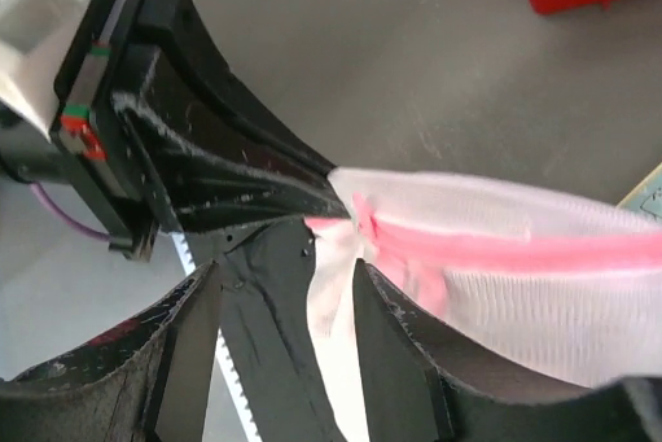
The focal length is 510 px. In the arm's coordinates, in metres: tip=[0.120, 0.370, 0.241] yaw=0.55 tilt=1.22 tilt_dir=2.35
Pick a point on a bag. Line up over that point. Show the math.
Bag: pixel (582, 290)
Going straight down, the gripper lands at: (466, 318)
Error right in the image: about 0.075 m
Error up in the image: about -0.004 m
Image right, in the arm's axes = (cos(yaw), sin(yaw)) = (cos(0.55), sin(0.55)) = (0.853, 0.523)
Image up, in the arm's axes = (-sin(yaw), cos(yaw)) = (-0.523, 0.853)
Move = error right * image right + error up * image up = 0.075 * (0.853, 0.523) + (-0.004) * (-0.523, 0.853) = (0.066, 0.036) m
New position = tip + move = (0.120, 0.370) + (0.066, 0.036) = (0.186, 0.406) m
Length of the move = sqrt(0.066^2 + 0.036^2) = 0.075 m
Lined up before the move (within 0.02 m)? 0.075 >= 0.02, so no
